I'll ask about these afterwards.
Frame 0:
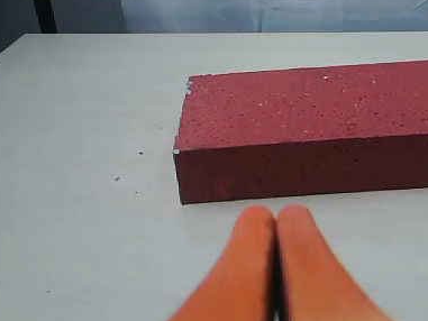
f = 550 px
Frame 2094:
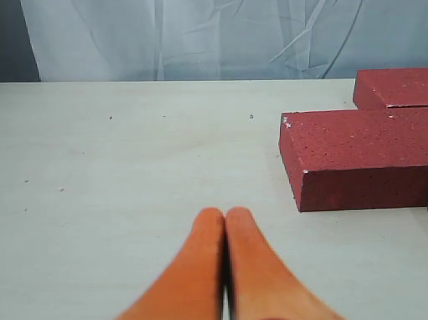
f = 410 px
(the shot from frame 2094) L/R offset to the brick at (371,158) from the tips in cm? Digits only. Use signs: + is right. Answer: 14.4
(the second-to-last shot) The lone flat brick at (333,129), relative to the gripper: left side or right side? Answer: right
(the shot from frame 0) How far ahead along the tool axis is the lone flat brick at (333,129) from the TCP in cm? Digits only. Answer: 27.1
